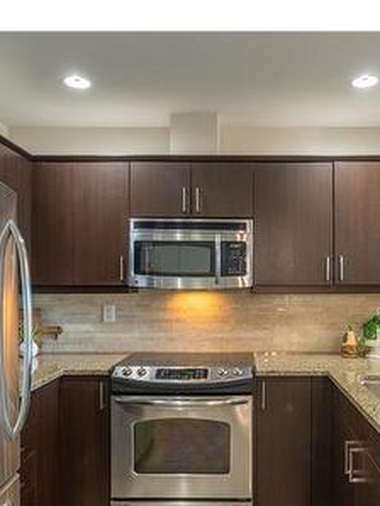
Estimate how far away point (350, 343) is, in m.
3.199
